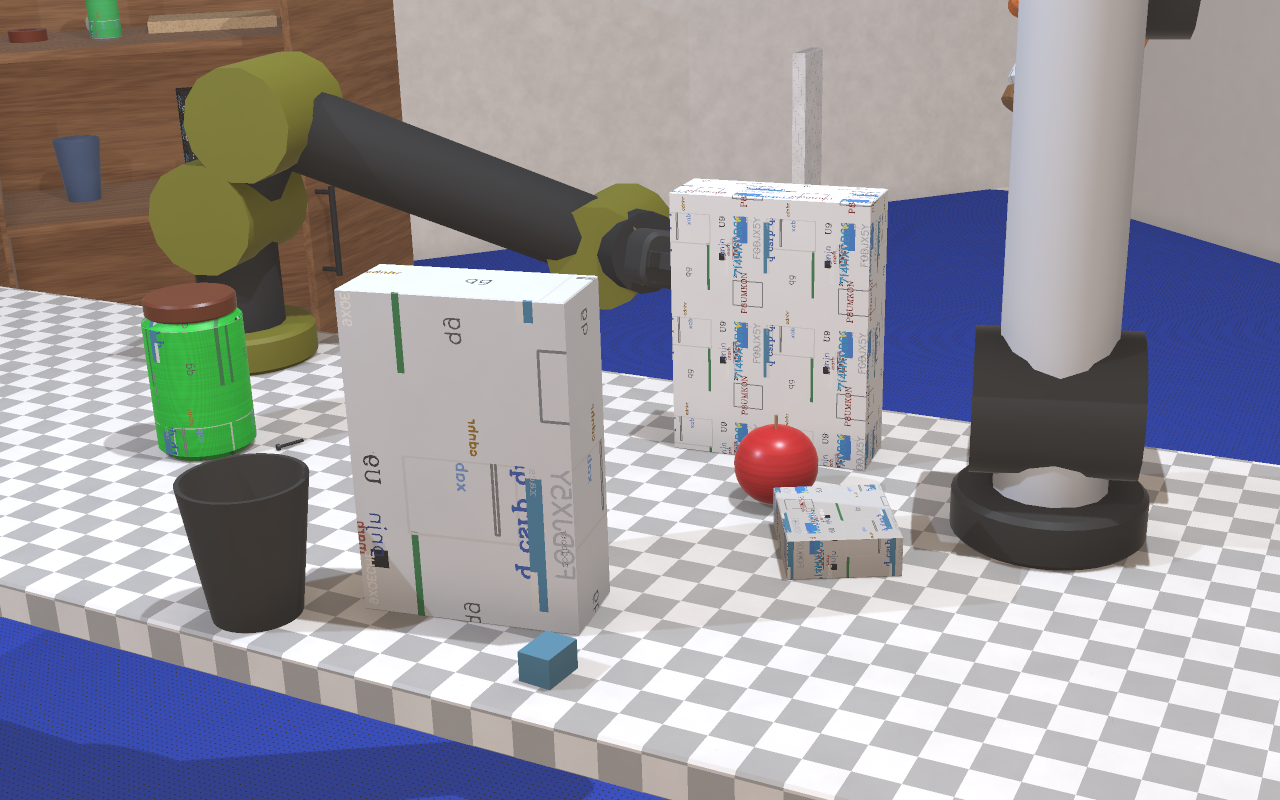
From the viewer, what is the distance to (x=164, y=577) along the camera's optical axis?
1.048m

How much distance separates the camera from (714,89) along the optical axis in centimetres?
495.7

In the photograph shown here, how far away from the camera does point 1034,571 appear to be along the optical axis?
1.020 metres

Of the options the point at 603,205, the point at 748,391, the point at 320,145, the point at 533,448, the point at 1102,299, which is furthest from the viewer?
the point at 603,205

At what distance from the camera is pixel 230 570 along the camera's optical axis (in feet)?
3.107

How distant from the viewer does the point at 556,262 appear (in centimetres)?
151.7

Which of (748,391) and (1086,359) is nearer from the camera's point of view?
(1086,359)

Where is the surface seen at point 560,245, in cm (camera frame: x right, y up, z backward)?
(-7.8, 15.2, -150.0)

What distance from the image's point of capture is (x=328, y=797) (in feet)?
6.689

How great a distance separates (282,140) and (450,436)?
0.537 m

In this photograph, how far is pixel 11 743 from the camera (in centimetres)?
218.6

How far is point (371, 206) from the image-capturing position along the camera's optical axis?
2.729 metres

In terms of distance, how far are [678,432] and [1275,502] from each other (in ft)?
1.489

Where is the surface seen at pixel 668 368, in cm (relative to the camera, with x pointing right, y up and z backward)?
(6.9, 7.6, -368.8)

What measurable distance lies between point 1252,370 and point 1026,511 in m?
2.790

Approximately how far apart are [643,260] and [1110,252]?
1.702 feet

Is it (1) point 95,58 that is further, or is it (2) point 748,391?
(1) point 95,58
